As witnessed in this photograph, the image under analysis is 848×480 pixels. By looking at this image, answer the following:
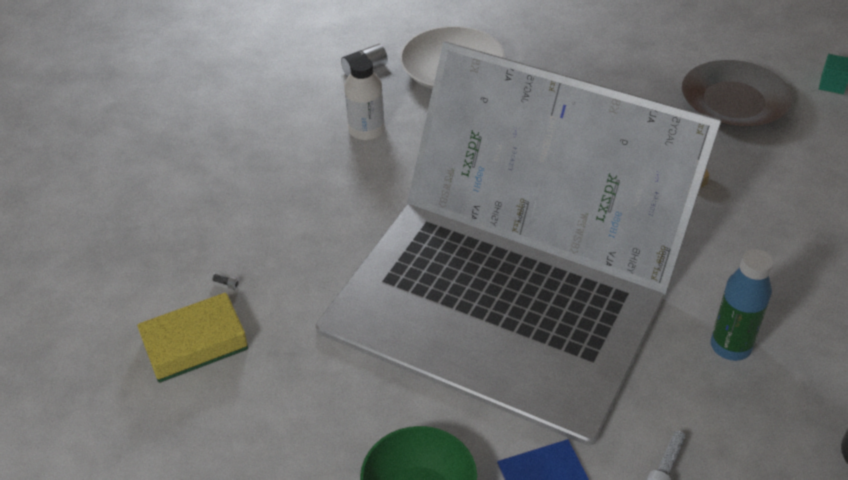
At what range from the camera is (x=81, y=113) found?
143.8 cm

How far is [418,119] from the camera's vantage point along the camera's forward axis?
4.629 feet

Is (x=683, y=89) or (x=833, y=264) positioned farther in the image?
(x=683, y=89)

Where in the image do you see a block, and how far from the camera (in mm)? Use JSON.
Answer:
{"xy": [834, 74], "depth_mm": 1410}

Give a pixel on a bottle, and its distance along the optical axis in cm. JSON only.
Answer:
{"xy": [743, 307], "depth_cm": 104.6}

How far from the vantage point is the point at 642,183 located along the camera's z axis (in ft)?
3.761

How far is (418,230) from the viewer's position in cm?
124.2

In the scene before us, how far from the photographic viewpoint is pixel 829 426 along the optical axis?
104.6cm

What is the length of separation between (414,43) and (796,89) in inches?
21.69

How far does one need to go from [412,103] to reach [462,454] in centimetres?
59.8

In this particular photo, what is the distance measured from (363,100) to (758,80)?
22.28 inches

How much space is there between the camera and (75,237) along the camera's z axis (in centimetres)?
126.5

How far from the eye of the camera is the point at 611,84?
4.777ft

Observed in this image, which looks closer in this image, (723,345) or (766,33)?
(723,345)

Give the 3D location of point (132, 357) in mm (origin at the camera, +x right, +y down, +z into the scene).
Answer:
(-325, 131, 1131)

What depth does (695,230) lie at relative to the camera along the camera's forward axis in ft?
4.094

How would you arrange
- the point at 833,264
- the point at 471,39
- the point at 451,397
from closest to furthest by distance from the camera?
the point at 451,397
the point at 833,264
the point at 471,39

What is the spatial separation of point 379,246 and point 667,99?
1.614 feet

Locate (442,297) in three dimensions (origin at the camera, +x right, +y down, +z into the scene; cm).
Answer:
(2.1, 6.6, 116.6)
